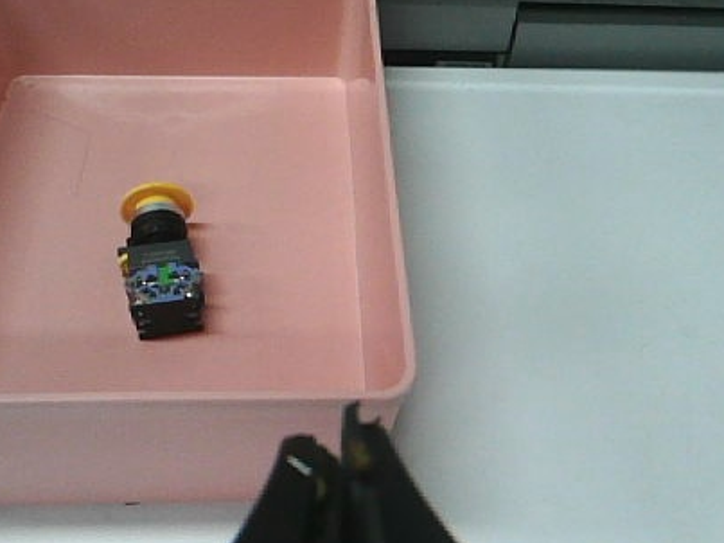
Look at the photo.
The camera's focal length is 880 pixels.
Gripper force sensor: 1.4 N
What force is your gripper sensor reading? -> 1.4 N
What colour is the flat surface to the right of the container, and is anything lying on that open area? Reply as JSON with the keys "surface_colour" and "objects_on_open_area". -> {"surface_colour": "white", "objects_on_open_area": false}
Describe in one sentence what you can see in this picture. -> A push-button switch with a yellow mushroom-shaped head and a dark body lies in a pink bin on a white surface, with dark gripper tips at the bottom edge.
How far are the surface at 697,173 and the button at pixel 162,261 from each other? Give it in centimetres. -> 32.7 centimetres
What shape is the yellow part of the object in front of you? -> Round, like a mushroom head
Which would the camera see as farther away: the pink bin at pixel 92,452 or the button at pixel 162,261? -> the button
Need depth of the surface at 277,342 from the camera. Give it in centimetres. -> 45.1 centimetres
